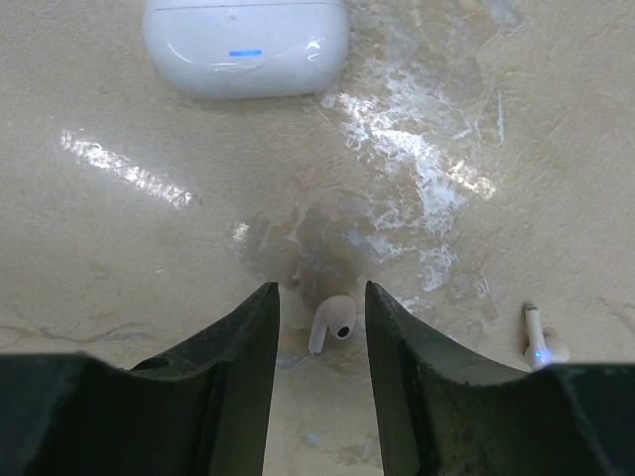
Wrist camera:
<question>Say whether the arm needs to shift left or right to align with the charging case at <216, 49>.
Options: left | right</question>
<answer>left</answer>
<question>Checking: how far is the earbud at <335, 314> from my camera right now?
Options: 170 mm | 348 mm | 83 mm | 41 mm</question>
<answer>170 mm</answer>
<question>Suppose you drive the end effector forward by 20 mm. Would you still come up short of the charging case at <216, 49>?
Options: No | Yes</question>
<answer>Yes</answer>
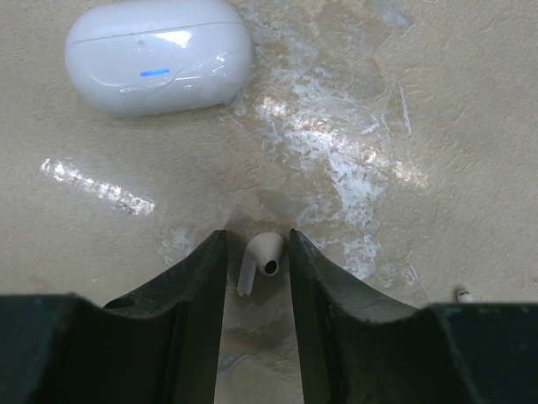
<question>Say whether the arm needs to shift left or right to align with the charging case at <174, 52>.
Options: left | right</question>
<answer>left</answer>
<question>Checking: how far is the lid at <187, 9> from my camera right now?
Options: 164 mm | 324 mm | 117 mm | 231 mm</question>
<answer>117 mm</answer>
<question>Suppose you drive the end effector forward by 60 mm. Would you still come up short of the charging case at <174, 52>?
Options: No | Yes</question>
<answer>No</answer>
